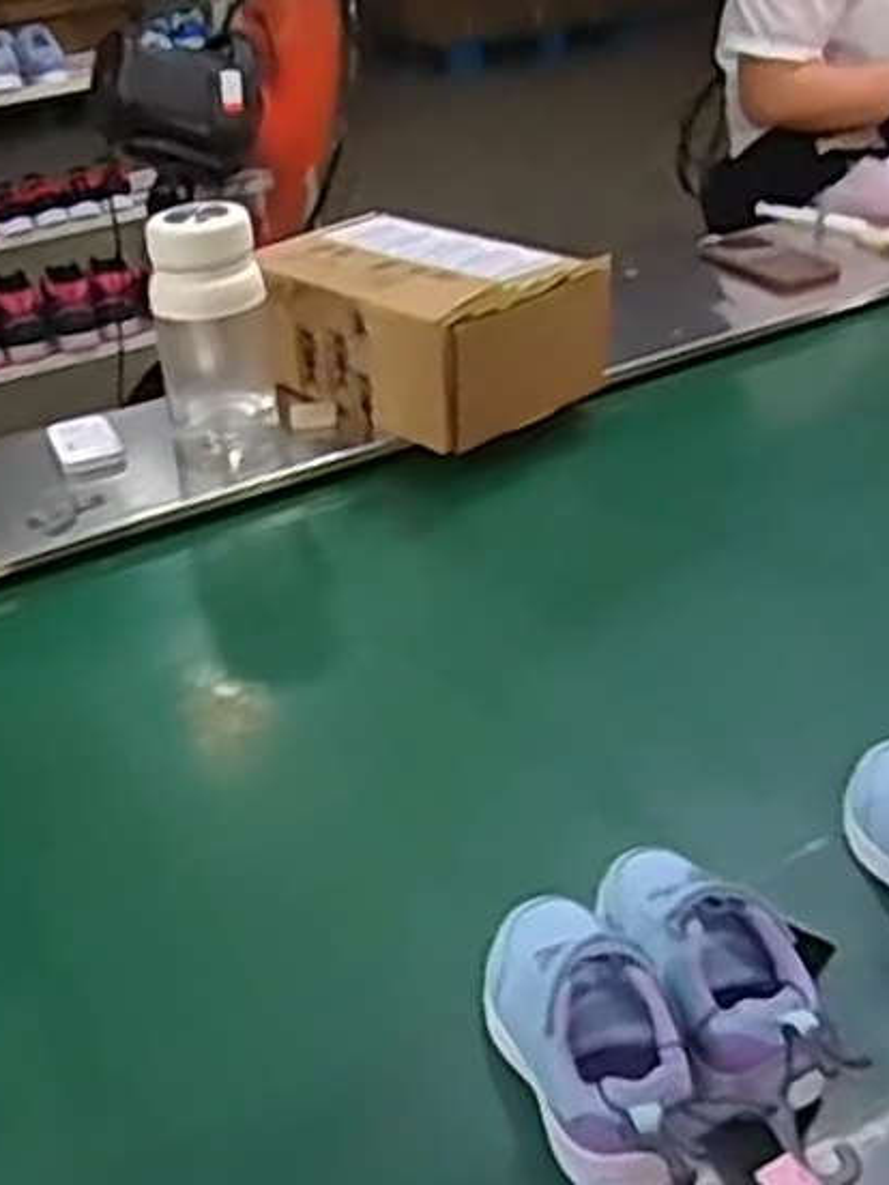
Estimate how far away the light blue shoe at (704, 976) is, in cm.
65.1
